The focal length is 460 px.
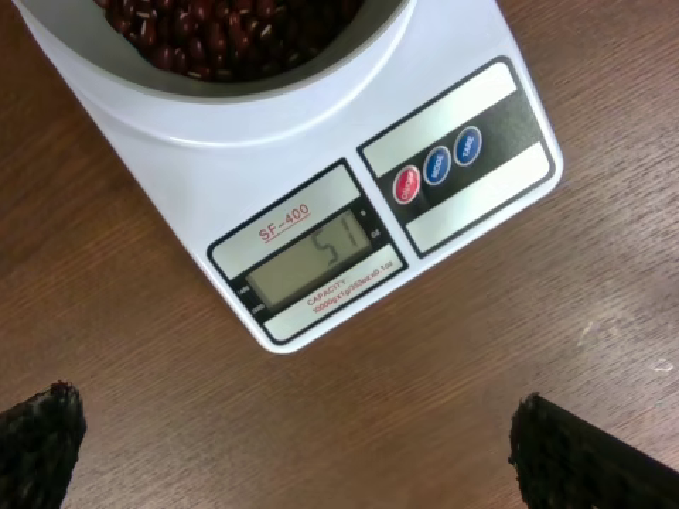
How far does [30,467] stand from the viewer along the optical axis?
0.246 feet

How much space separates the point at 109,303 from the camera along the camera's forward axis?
8.18 inches

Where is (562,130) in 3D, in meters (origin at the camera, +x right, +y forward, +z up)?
(0.100, 0.213, 0.056)

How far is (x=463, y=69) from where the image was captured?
0.18 metres

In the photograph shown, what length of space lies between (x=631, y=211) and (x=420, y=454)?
157 mm

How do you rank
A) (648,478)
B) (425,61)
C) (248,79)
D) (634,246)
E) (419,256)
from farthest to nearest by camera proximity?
(634,246), (419,256), (425,61), (248,79), (648,478)

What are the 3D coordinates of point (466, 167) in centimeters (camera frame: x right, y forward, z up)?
(5.2, 19.3, 3.6)

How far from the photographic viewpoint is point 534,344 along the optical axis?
0.765 feet

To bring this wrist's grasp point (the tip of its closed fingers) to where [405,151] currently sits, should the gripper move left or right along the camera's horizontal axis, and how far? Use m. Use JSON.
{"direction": "right", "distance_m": 0.034}

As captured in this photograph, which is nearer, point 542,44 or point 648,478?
point 648,478

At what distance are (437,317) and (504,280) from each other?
0.04 metres

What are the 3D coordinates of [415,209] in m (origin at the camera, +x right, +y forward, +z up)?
(0.031, 0.196, 0.019)

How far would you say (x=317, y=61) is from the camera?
14.8cm

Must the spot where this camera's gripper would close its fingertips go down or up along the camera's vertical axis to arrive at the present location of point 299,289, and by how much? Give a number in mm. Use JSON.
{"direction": "up", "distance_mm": 19}

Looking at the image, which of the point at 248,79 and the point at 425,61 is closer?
the point at 248,79

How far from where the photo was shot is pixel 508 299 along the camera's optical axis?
22.7 centimetres

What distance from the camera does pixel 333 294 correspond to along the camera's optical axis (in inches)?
7.90

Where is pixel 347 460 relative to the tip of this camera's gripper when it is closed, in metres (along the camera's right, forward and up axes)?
(0.012, 0.141, -0.072)

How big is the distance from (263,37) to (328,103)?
0.121 feet

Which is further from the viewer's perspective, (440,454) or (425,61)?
(440,454)

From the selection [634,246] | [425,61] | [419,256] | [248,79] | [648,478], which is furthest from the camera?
[634,246]

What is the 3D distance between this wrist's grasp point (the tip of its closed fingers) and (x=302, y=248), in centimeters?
10.5

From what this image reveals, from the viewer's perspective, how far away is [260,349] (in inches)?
8.65

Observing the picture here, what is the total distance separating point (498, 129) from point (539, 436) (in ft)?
0.45

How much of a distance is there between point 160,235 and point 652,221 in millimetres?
230

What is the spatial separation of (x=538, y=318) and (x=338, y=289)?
0.10 m

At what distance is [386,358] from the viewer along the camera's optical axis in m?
0.23
